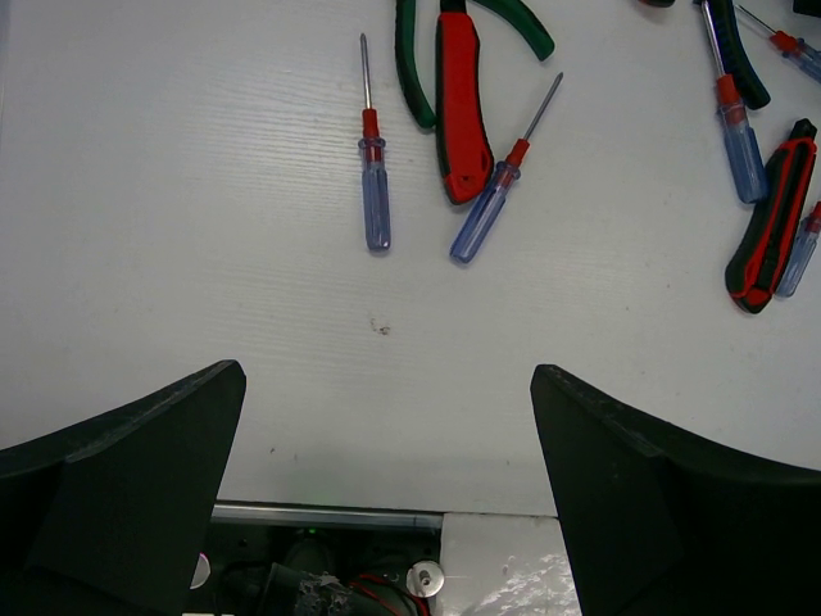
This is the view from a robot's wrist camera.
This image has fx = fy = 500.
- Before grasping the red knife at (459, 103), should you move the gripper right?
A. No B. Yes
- B
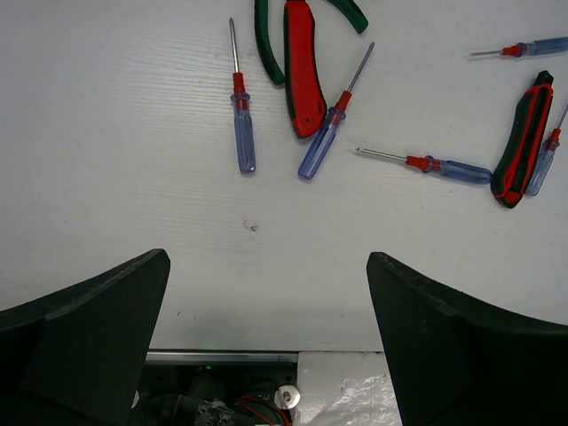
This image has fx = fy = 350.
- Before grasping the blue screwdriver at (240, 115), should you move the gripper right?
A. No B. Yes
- A
